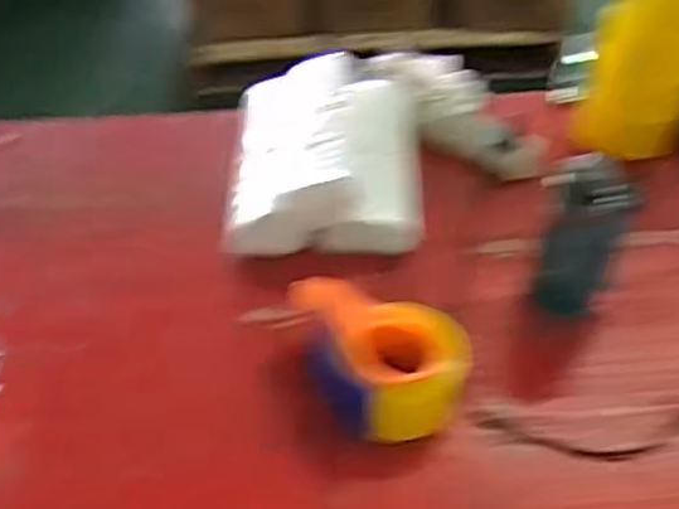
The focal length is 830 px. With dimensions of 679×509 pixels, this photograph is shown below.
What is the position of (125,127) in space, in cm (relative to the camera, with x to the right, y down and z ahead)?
(-26.9, -15.9, 102.5)

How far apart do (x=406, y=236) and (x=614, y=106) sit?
0.32 m

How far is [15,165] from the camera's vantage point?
38.35 inches

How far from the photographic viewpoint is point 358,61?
3.541 feet

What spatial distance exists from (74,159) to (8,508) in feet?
1.60

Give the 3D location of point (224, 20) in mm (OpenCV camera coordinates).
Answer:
(-293, -598, 2100)

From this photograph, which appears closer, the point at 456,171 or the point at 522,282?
the point at 522,282

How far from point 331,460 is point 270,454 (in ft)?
0.18

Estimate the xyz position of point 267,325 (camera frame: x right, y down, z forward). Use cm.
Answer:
(-7.1, 7.0, 81.3)

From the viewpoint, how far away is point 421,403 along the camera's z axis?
29.14 inches

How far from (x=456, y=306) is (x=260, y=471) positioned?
0.931 feet

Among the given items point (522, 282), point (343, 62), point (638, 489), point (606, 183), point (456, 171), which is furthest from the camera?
point (343, 62)

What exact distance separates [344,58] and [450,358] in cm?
47.6

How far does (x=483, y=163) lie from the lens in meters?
0.96

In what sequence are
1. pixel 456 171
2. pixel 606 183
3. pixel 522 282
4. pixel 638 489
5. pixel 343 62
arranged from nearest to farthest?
pixel 638 489, pixel 606 183, pixel 522 282, pixel 456 171, pixel 343 62

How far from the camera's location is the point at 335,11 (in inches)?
82.90

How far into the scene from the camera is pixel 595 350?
2.697 feet

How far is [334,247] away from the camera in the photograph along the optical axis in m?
0.90

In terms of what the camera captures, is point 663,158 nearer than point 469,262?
No

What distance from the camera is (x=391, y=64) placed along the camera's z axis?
43.40 inches

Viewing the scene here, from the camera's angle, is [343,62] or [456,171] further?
[343,62]

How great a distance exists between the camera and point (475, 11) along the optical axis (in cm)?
213.8

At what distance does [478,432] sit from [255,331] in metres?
0.23
